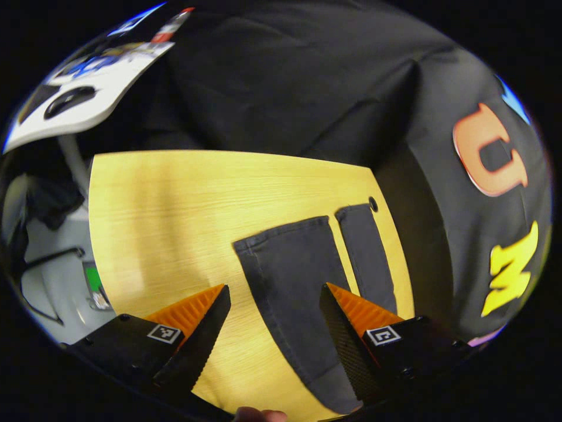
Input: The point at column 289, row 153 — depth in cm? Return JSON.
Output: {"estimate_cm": 74.6}
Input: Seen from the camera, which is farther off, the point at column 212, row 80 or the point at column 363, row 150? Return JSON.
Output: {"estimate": "point at column 363, row 150"}
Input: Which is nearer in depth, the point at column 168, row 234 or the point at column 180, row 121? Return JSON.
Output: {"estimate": "point at column 168, row 234"}
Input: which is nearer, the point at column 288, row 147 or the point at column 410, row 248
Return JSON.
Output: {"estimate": "point at column 410, row 248"}
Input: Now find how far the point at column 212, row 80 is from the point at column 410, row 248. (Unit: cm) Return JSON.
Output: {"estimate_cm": 99.8}
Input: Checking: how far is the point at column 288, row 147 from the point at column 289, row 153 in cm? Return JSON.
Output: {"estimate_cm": 2.8}
